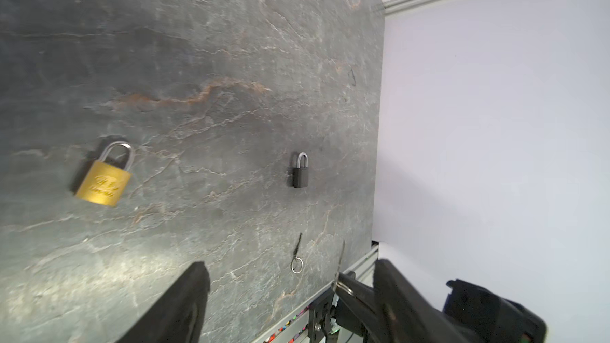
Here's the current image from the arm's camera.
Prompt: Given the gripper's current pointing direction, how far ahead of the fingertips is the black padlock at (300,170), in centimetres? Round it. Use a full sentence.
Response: Along the gripper's pointing direction, the black padlock at (300,170) lies ahead of the fingertips by 23 cm.

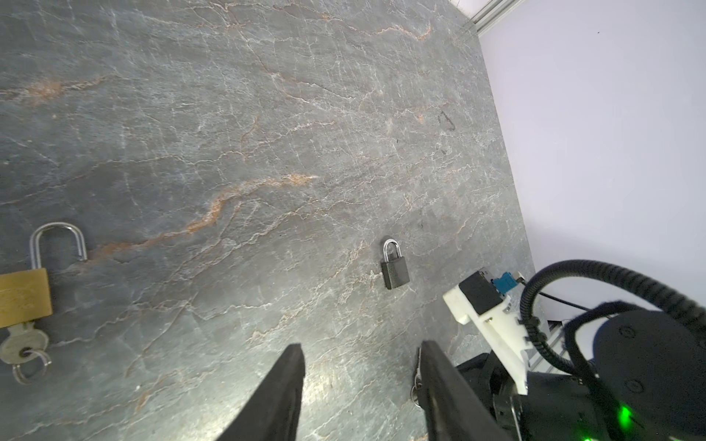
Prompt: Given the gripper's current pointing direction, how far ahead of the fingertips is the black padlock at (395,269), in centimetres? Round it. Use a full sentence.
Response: Along the gripper's pointing direction, the black padlock at (395,269) lies ahead of the fingertips by 16 cm.

